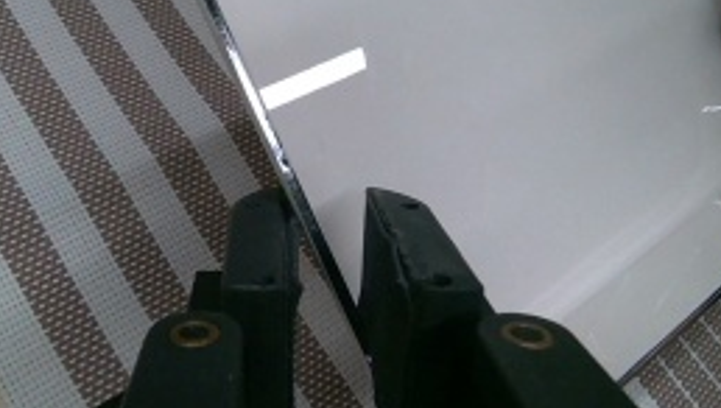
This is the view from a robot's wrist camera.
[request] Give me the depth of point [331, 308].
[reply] 16.4 cm
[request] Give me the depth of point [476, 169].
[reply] 13.6 cm
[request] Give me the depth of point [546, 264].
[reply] 14.7 cm
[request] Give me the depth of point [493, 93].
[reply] 14.1 cm
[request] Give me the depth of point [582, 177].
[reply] 15.7 cm
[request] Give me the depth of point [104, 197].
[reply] 15.1 cm
